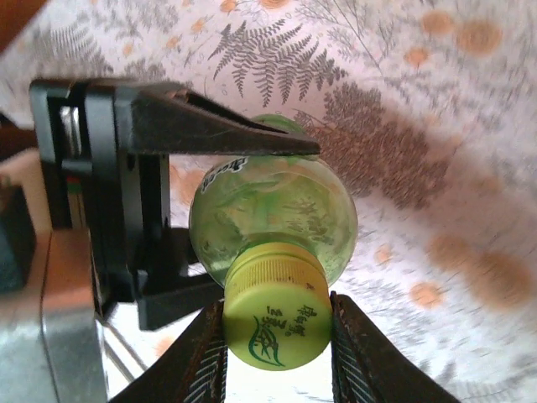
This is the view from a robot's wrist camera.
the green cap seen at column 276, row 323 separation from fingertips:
1.1 cm
